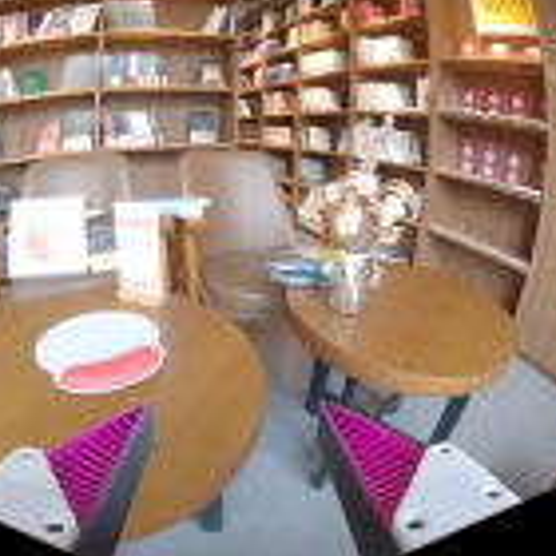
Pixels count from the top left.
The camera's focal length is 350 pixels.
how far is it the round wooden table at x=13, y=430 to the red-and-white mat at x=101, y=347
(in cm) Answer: about 23.2 centimetres
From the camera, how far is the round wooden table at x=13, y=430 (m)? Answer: about 0.324 metres
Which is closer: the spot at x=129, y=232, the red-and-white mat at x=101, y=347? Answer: the red-and-white mat at x=101, y=347
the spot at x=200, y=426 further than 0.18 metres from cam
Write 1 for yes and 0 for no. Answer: 1
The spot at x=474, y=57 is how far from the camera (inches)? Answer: about 58.7 inches
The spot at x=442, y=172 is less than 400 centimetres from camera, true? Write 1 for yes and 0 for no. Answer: 1
